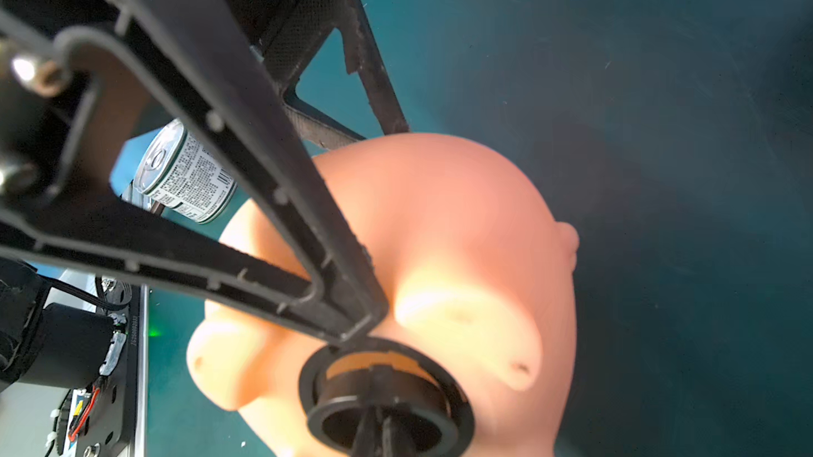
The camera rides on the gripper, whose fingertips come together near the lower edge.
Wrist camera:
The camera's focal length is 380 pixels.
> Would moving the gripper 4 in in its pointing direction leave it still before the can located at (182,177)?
yes
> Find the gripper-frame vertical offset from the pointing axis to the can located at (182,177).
down 0.9 in
